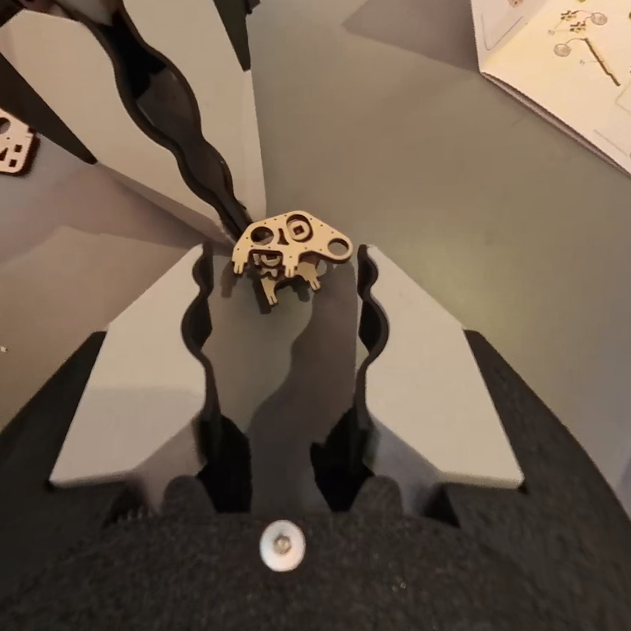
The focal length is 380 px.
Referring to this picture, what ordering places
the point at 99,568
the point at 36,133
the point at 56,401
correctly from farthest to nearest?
the point at 36,133 → the point at 56,401 → the point at 99,568

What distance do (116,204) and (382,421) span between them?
15.3cm

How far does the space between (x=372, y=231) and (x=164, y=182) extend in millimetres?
89

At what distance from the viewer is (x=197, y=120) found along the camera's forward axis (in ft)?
0.397

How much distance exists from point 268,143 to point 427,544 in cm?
16.6

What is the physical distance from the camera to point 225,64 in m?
0.115

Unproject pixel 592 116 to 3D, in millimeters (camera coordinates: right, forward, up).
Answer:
(129, 179, 94)

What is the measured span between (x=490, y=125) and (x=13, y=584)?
0.218m

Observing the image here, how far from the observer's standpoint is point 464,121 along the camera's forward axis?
17.8cm

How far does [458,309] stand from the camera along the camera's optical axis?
0.540 ft

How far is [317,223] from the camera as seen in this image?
0.146m

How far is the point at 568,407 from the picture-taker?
161 mm

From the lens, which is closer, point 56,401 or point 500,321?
point 56,401

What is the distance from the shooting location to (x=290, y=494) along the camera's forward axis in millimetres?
150

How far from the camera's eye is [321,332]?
0.160 m

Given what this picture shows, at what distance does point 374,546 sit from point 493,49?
219 mm

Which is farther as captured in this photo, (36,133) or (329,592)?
(36,133)

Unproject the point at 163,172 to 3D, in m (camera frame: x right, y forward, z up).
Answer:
(-0.054, 0.126, 0.051)

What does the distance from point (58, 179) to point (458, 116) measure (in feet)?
0.626

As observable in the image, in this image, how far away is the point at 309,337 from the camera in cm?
15.9

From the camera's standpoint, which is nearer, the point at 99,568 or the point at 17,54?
the point at 99,568

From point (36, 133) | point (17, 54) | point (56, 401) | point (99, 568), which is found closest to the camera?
point (99, 568)

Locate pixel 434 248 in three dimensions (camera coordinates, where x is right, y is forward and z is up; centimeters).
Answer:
(5.2, 16.8, 3.0)
